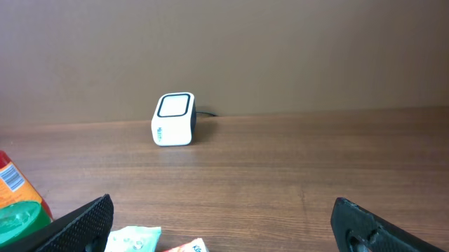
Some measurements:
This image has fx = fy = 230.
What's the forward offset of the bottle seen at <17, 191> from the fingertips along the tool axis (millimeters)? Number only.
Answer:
149
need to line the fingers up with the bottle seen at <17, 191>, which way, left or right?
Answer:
left
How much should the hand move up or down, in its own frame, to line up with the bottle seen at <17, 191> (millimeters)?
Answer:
down by 122
